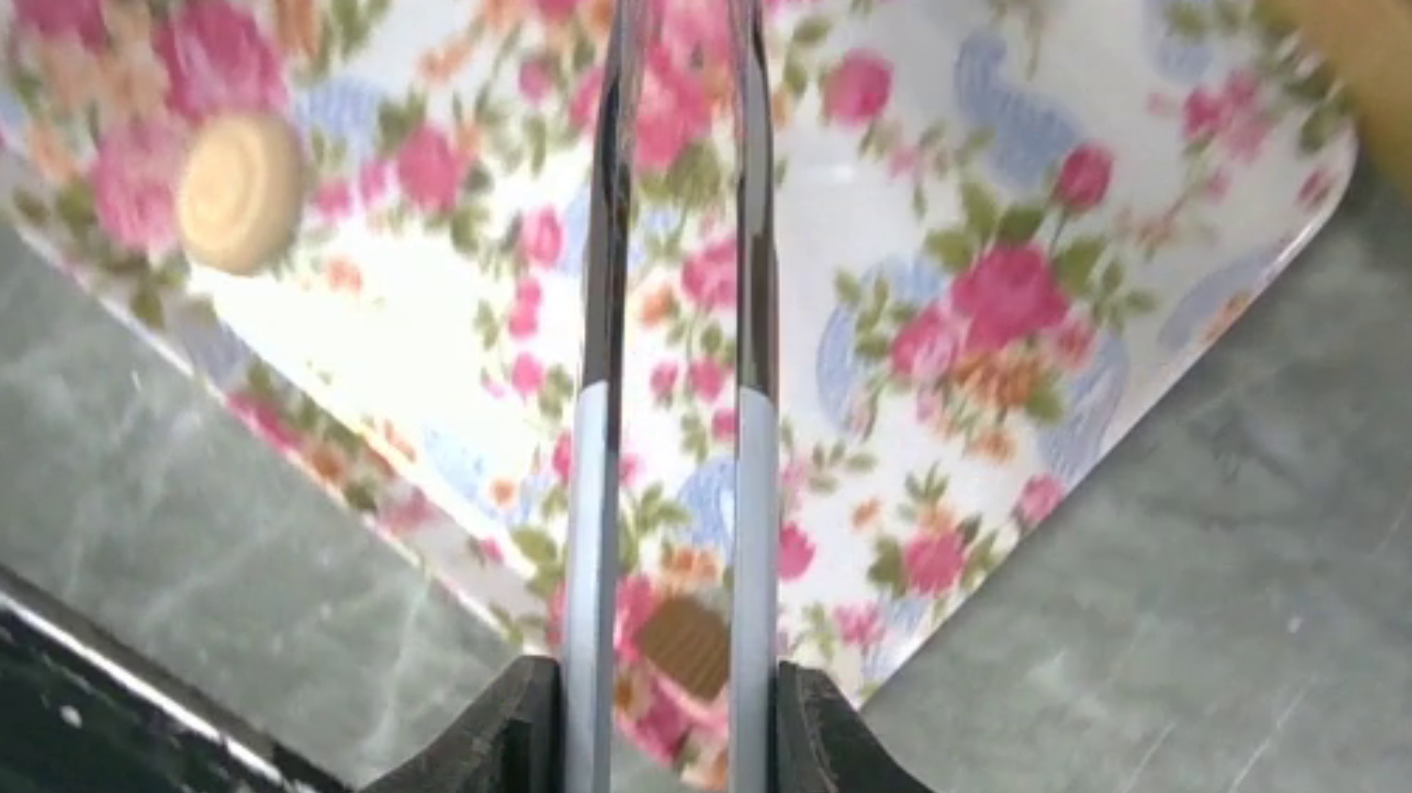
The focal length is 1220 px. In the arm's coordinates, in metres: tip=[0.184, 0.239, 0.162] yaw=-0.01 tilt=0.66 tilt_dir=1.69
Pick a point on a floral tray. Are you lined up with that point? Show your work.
Floral tray: at (1064, 133)
Where the gripper would land if lowered straight down: (769, 483)
Offset right in the picture ≈ 0.065 m
Offset up in the picture ≈ 0.081 m
Picture right, in the arm's axes = (cos(yaw), sin(yaw)) = (cos(-0.01), sin(-0.01)) = (1.000, -0.010)
Picture up, in the arm's axes = (-sin(yaw), cos(yaw)) = (0.010, 1.000)
Move = offset right × picture right + offset up × picture up = 0.065 × (1.000, -0.010) + 0.081 × (0.010, 1.000) = (0.066, 0.080) m
Goal = tip + move = (0.184, 0.239) + (0.066, 0.080) = (0.250, 0.319) m
Distance to move = √(0.066² + 0.080²) = 0.104 m
Lined up (within 0.02 m)? 0.104 ≥ 0.02, so no
